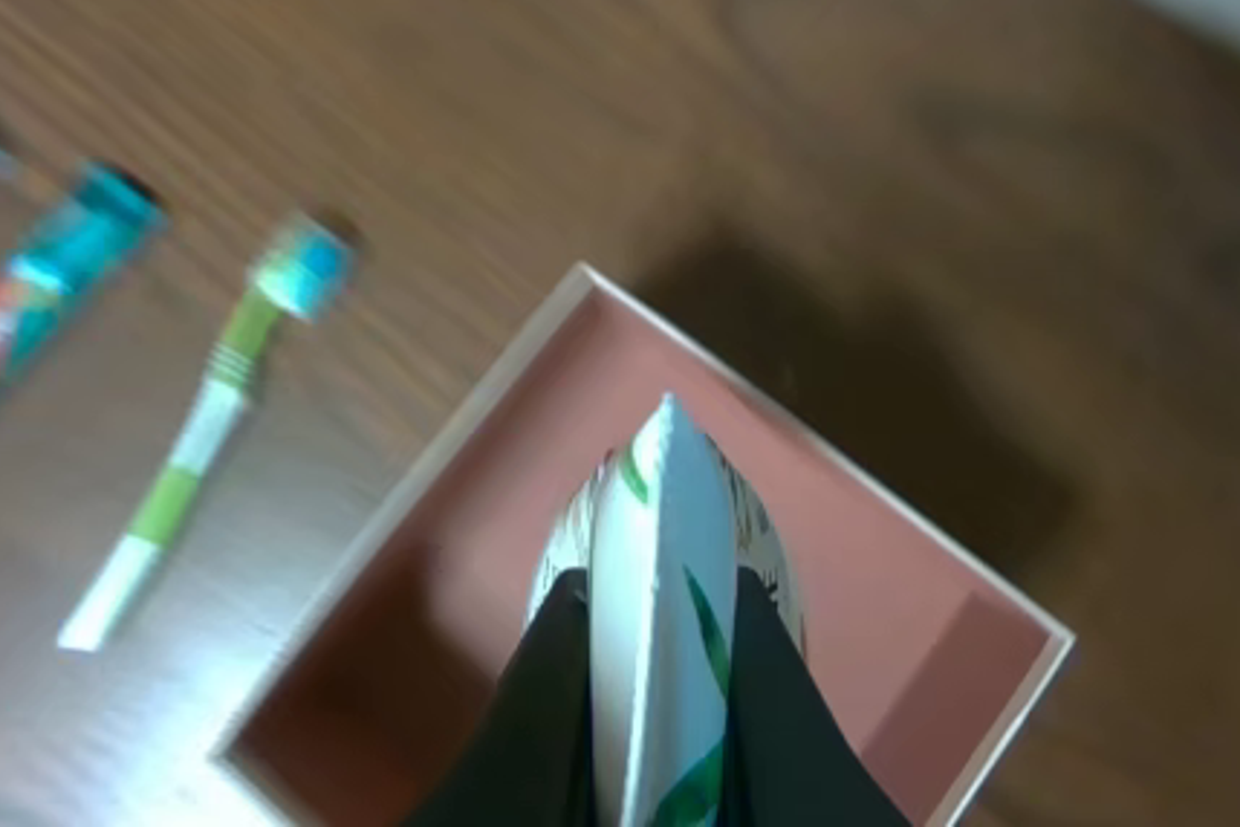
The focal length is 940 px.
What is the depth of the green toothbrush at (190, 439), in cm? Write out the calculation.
Actual size ≈ 19.4 cm
Endpoints: (58, 642), (326, 233)
Size in pixels = √((326 − 58)² + (642 − 233)²) = 489 px
Distance from the camera = focal length × actual size ÷ size in pixels = 940 × 19.4 ÷ 489 = 37.3 cm
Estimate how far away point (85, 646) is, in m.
0.370
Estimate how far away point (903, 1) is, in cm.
41.1
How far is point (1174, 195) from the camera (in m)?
0.400
